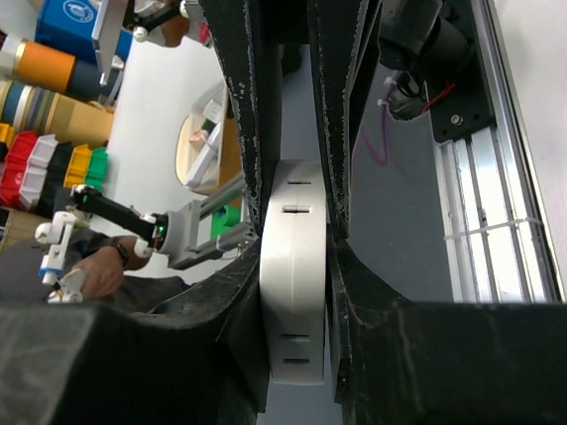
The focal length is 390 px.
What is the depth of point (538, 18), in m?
0.391
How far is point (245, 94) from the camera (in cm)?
10.4
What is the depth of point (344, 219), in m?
0.130
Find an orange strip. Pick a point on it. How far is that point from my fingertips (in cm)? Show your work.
Where the fingertips would meet: at (302, 233), depth ≈ 14.9 cm
Orange strip: at (46, 67), depth ≈ 214.6 cm
Forward = object depth − fingertip depth = 214.6 − 14.9 = 199.7 cm
Right of the fingertips ≈ -150.2 cm
Down from the fingertips ≈ -67.2 cm
Total distance = √(forward² + right² + down²) = √(199.7² + (-150.2)² + (-67.2)²) = 258.8 cm
